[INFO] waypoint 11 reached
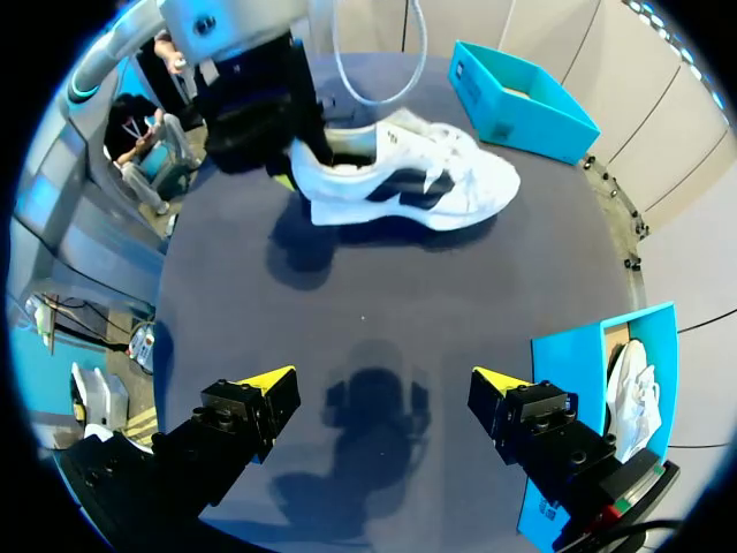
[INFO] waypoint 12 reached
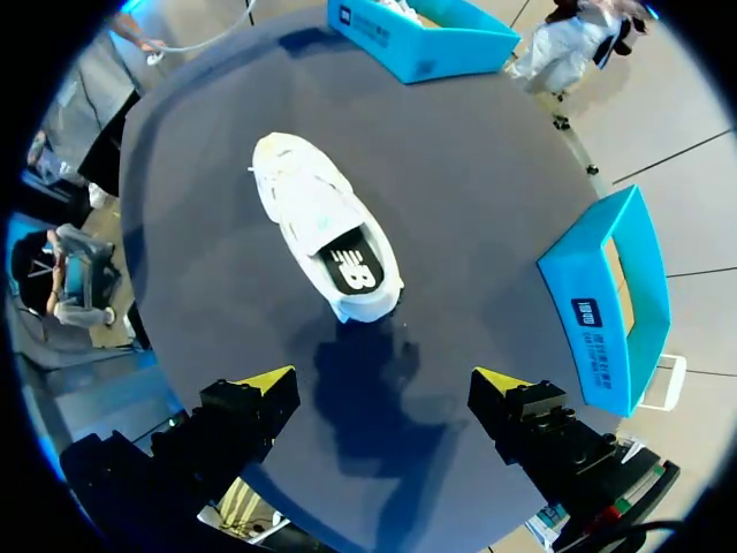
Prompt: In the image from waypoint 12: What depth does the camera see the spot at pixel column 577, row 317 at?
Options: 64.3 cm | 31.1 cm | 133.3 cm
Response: 31.1 cm

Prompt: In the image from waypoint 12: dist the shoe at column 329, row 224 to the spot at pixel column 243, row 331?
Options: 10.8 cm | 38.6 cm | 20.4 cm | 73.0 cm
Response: 20.4 cm

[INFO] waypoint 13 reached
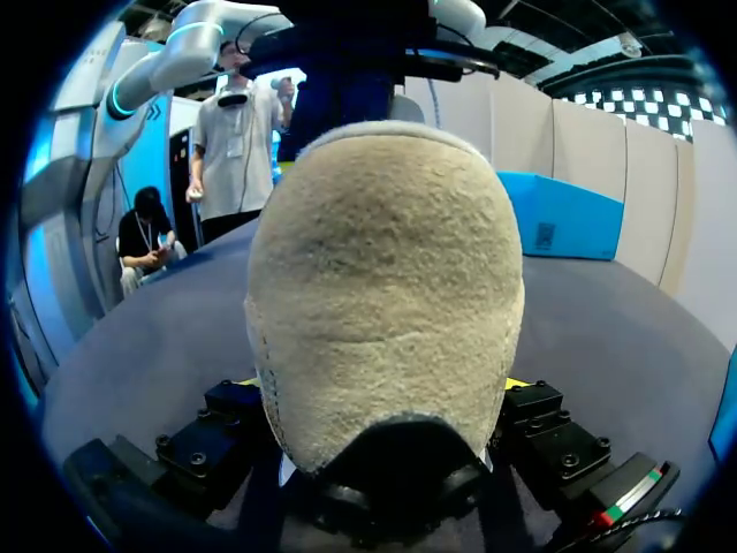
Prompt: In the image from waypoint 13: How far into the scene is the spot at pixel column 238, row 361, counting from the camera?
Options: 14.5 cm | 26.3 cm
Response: 14.5 cm

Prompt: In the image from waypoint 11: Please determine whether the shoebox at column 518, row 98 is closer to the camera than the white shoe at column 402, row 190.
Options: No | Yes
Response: No

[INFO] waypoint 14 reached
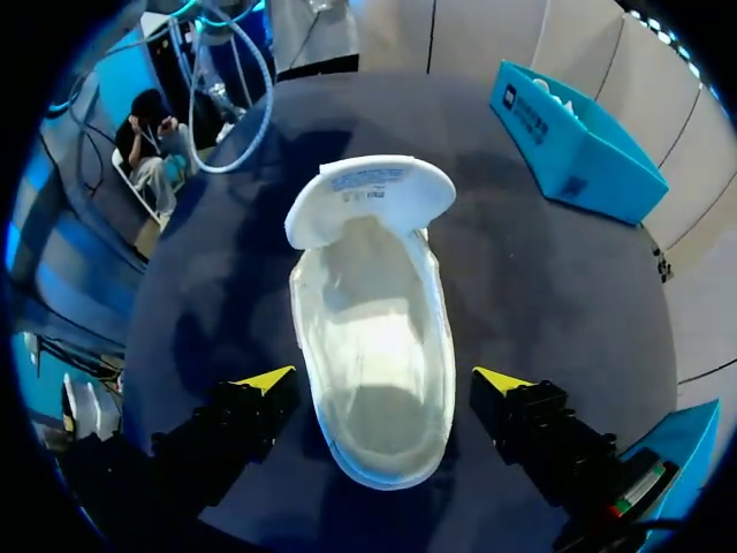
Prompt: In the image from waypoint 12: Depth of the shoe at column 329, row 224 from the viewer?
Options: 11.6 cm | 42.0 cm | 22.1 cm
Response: 22.1 cm

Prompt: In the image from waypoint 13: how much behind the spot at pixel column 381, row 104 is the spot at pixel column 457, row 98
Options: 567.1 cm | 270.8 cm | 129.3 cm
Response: 129.3 cm

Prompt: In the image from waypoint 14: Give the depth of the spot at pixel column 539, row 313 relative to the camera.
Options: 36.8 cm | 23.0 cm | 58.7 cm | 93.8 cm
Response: 23.0 cm

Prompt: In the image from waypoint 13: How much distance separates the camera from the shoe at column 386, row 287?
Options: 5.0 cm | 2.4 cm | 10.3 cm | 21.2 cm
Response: 5.0 cm

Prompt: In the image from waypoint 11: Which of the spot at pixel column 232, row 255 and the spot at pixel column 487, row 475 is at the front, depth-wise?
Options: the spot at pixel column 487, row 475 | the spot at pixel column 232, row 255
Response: the spot at pixel column 487, row 475

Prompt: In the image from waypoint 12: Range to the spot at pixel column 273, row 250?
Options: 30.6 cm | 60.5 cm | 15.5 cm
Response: 30.6 cm

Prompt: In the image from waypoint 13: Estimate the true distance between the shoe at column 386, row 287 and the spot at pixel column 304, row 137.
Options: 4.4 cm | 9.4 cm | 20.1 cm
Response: 9.4 cm

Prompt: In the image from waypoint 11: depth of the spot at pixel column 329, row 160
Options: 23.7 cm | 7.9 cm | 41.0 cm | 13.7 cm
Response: 23.7 cm

